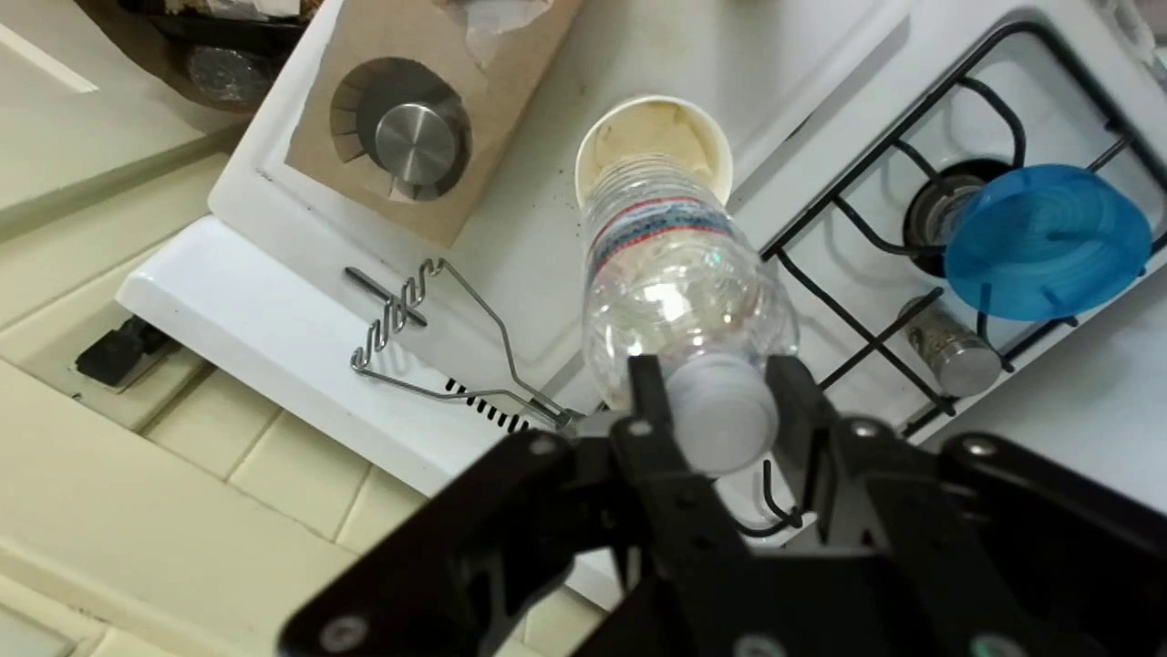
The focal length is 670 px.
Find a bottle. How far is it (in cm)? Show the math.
Location: (686, 302)
Edge pixels: (596, 380), (757, 254)
Span in pixels = sqrt((757 - 596)^2 + (380 - 254)^2) = 204 px
True span ≈ 6.4 cm
Distance = focal length * true span / span in pixels = 670 * 6.4 / 204 = 21.0 cm
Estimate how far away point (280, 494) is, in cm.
47.4
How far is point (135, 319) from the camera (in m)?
0.471
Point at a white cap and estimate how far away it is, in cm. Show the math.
Location: (723, 404)
Edge pixels: (694, 359), (747, 464)
Span in pixels = sqrt((747 - 694)^2 + (464 - 359)^2) = 118 px
True span ≈ 2.8 cm
Distance = focal length * true span / span in pixels = 670 * 2.8 / 118 = 15.9 cm
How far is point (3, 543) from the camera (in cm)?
33.7
